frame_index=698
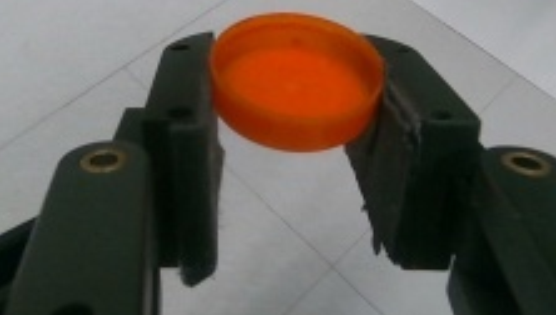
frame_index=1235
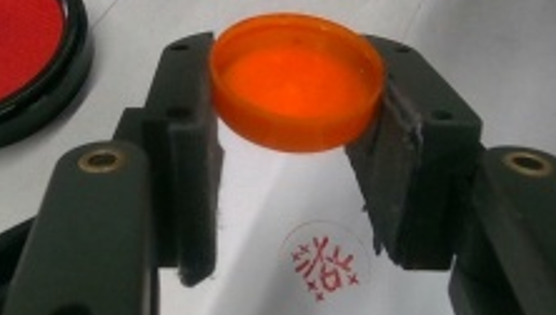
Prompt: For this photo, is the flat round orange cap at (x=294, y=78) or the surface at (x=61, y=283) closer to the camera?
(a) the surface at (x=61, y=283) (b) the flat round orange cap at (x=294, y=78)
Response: (a)

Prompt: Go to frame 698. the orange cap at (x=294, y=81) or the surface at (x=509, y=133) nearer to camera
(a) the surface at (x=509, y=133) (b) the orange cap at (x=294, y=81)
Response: (b)

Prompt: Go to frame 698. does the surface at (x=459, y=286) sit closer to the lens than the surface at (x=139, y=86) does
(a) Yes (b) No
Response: (a)

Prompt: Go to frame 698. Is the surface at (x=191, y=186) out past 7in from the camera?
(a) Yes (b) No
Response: (b)

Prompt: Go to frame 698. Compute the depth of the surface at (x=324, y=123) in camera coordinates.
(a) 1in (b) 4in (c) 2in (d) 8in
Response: (b)

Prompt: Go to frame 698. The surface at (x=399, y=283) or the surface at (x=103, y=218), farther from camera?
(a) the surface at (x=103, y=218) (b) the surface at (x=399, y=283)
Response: (b)

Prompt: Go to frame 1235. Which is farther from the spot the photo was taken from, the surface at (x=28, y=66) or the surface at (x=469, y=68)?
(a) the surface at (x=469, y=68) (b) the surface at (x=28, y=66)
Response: (a)

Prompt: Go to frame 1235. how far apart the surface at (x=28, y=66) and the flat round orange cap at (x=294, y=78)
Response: 4in

